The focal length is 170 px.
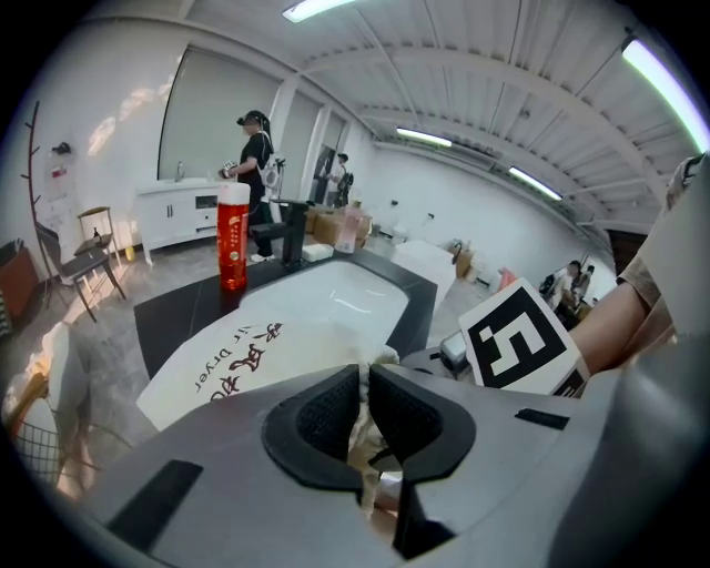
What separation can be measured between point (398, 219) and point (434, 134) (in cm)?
232.9

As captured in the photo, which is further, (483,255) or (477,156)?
(483,255)

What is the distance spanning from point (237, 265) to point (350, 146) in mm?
4486

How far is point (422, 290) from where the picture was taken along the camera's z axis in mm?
604

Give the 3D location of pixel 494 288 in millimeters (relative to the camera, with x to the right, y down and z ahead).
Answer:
(3306, 150, 3541)

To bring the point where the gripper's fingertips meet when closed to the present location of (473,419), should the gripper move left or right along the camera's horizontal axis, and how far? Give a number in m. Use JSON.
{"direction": "right", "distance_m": 0.034}

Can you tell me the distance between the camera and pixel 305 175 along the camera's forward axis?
2.983 meters

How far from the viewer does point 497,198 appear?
317.0 cm

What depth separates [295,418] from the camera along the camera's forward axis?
51mm

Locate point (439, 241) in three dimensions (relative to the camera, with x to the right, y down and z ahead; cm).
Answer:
(212.1, -112.8, 422.2)

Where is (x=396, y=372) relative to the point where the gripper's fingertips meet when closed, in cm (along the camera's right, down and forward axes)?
(1.4, 0.1, -1.5)

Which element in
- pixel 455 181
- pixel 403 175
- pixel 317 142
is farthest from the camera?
pixel 403 175

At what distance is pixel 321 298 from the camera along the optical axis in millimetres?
411

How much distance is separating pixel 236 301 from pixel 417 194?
485.2cm

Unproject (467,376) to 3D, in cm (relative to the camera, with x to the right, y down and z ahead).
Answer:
(8.7, 7.6, 11.3)

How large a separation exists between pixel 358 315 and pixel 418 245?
7.649 feet

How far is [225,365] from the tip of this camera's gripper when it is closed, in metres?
0.191

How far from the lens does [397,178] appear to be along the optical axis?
13.687 ft

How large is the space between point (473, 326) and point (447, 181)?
4876 mm

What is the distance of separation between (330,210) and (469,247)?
3512 mm

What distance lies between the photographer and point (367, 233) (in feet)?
10.284

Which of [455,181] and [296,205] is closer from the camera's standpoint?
[296,205]

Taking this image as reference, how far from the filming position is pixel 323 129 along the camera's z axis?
2.582 meters

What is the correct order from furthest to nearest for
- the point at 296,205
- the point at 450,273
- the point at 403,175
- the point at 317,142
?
the point at 403,175 → the point at 317,142 → the point at 450,273 → the point at 296,205

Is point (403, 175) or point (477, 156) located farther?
point (403, 175)

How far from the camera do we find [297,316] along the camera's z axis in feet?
1.099

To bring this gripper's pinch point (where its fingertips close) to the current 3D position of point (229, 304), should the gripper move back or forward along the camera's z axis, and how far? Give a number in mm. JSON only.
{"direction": "forward", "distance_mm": 169}
